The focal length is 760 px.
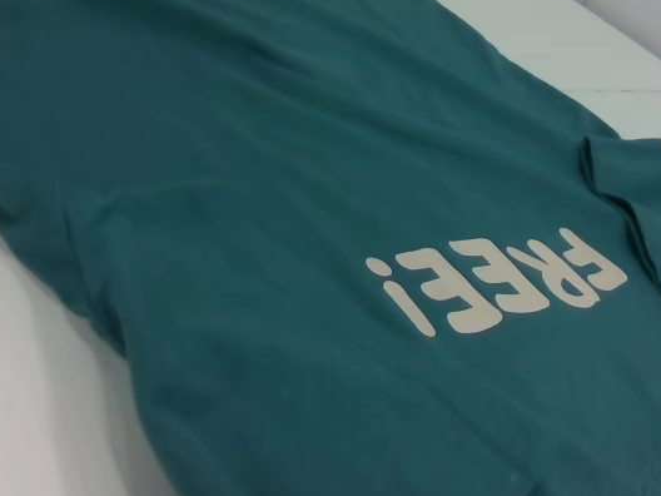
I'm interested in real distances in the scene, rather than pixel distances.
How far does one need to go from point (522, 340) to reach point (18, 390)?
220 mm

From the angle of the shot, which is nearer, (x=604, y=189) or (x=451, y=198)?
(x=451, y=198)

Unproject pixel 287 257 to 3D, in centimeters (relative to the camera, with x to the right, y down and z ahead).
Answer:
(-1.9, 0.4, 33.7)

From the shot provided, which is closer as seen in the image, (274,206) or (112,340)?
(112,340)

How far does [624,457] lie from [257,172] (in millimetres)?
209

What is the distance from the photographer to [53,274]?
0.279 metres

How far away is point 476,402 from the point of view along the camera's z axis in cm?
30.9

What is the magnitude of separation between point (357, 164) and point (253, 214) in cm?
9.3

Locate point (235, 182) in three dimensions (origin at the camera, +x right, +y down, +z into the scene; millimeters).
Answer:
(-46, -32, 367)

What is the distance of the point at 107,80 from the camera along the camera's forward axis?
394 mm

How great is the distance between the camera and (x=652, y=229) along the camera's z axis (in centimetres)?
49.4

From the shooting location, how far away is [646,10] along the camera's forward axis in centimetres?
90.1

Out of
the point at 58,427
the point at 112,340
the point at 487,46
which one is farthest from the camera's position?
the point at 487,46

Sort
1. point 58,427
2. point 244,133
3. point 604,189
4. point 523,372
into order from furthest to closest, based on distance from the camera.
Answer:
1. point 604,189
2. point 244,133
3. point 523,372
4. point 58,427

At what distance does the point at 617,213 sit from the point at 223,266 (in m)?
0.292

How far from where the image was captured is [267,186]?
0.376 m

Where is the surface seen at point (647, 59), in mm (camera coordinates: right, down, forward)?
(348, -208, 860)

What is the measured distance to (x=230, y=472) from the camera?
0.771ft

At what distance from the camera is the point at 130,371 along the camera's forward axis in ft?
0.824

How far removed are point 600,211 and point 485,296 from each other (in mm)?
159

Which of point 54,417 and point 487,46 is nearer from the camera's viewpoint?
point 54,417

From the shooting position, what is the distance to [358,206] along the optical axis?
1.290ft

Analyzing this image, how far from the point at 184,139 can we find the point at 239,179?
0.037 meters
